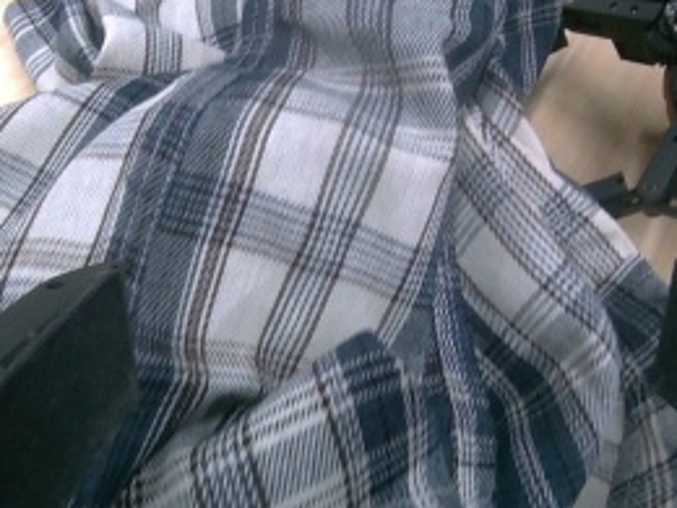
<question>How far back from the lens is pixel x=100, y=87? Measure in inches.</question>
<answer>6.9 in</answer>
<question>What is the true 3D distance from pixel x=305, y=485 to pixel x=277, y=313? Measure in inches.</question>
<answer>1.9 in</answer>
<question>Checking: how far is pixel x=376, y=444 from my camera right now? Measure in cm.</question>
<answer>11.6 cm</answer>
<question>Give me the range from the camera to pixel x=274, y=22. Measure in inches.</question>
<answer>6.6 in</answer>
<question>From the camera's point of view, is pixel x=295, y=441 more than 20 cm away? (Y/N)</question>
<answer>N</answer>
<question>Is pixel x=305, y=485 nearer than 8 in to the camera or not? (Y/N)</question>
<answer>Y</answer>
